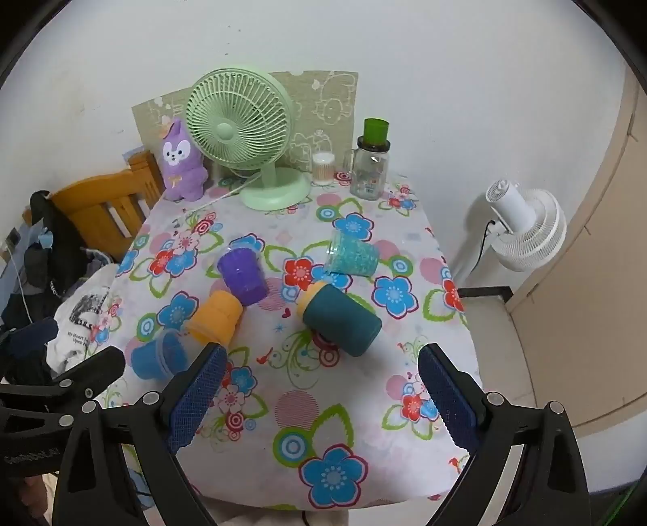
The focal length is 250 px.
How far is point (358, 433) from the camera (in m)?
0.28
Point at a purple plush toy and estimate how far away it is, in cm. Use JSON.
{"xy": [185, 174], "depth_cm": 51.5}
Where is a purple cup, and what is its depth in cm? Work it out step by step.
Location: (239, 267)
Opposite edges: (230, 248), (258, 301)
Apparent size = sqrt((258 - 230)^2 + (301 - 248)^2) = 60 px
Actual size: about 9.4 cm
Depth = focal length * actual size / apparent size = 250 * 9.4 / 60 = 39.2 cm
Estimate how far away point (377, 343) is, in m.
0.35
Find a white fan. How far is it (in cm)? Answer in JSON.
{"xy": [529, 234], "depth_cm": 51.7}
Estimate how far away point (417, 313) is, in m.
0.38
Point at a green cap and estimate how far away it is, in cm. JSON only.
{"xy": [376, 128], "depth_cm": 43.1}
